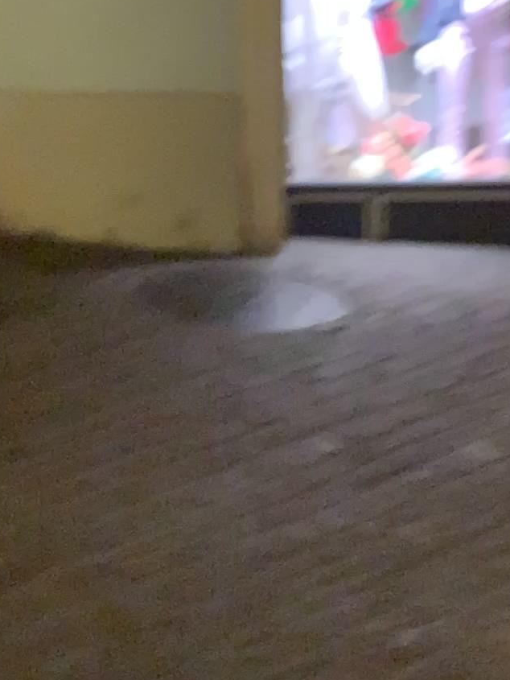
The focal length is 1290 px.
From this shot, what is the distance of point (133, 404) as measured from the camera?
3.49 m

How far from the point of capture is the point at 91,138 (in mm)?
4924

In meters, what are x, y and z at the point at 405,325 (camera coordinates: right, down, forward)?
(0.50, -0.05, 4.27)

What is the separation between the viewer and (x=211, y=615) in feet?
8.21

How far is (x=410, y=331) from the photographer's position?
4.20m

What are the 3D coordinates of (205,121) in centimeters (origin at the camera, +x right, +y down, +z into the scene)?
(-19, -84, 495)

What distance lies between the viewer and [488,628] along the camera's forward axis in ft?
8.20

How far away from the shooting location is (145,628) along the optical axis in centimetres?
245

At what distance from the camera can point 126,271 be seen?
476 cm

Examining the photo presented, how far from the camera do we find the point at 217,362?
12.6 ft

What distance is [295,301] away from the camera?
4.50 m
